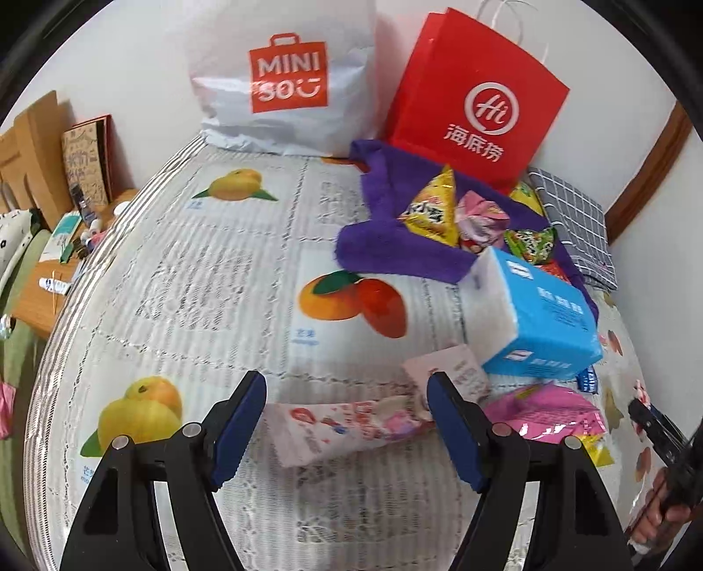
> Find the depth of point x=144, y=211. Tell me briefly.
The camera is separated from point x=144, y=211 by 19.8 centimeters.
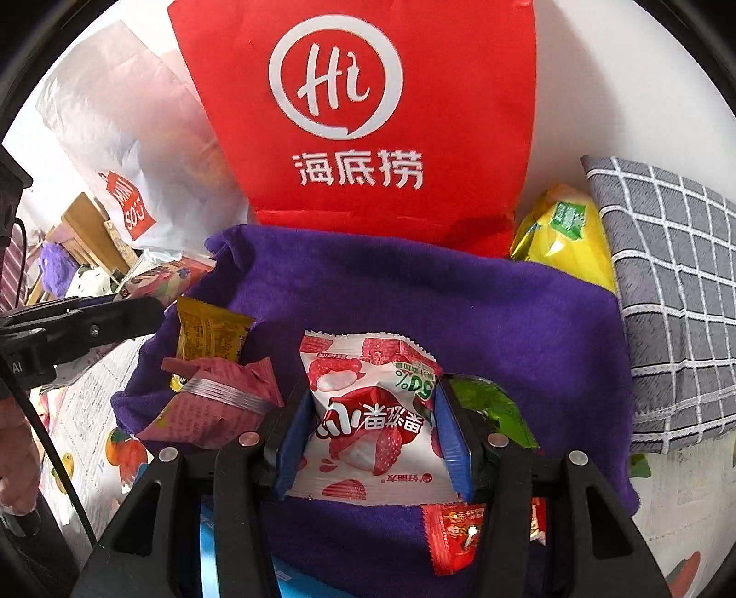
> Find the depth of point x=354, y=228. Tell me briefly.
The camera is separated from point x=354, y=228 by 21.4 centimeters.
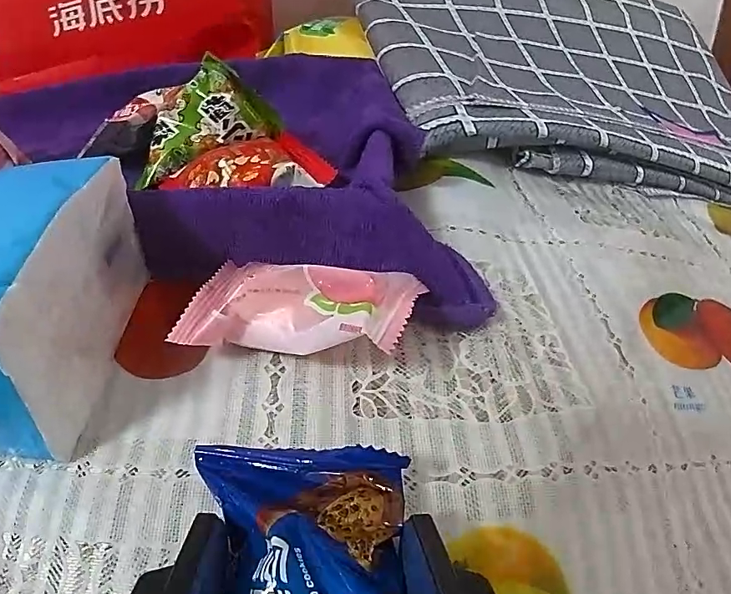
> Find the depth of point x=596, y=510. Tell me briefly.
The camera is separated from point x=596, y=510 by 12.7 centimeters.
